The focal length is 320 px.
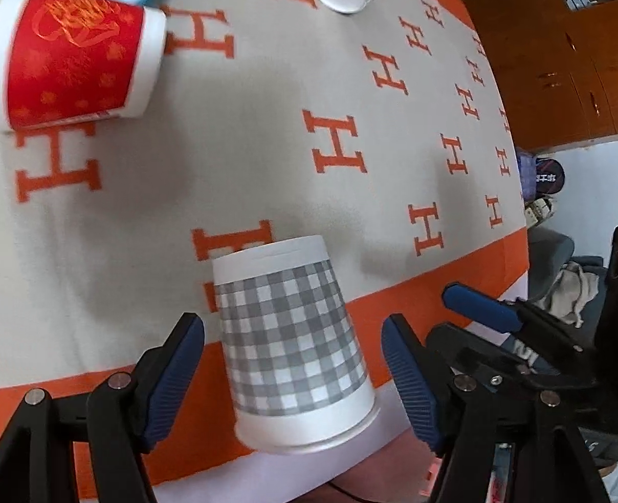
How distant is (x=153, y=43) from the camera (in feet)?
0.298

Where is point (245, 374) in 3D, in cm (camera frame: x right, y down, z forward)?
(-2.5, 4.9, 11.6)

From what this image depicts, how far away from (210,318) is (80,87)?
12.5 cm

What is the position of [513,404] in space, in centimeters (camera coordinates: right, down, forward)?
(6.1, 4.6, 7.1)

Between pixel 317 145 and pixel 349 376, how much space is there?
144 mm

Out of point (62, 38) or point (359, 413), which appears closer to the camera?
point (62, 38)

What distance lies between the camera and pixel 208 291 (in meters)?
0.155

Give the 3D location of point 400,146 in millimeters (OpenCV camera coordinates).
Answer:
(79, -88, 250)

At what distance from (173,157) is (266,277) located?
0.270 ft

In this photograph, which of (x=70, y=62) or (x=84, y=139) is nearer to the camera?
(x=70, y=62)

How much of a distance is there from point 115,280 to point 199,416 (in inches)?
3.36

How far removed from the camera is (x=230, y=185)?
0.164 meters

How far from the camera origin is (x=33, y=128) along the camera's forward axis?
0.099 meters

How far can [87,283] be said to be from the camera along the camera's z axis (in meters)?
0.119

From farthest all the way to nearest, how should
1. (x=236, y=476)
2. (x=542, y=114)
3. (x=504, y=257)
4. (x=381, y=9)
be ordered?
1. (x=542, y=114)
2. (x=504, y=257)
3. (x=381, y=9)
4. (x=236, y=476)

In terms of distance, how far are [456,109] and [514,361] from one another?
31.4 cm

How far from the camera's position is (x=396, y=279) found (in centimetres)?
23.8

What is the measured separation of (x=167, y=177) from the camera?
5.64 inches

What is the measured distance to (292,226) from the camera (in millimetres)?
186

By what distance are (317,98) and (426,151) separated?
5.05 inches

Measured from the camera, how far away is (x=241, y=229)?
0.546ft

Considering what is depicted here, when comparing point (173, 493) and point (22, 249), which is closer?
point (22, 249)

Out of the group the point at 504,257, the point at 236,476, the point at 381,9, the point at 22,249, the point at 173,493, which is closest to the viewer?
the point at 22,249
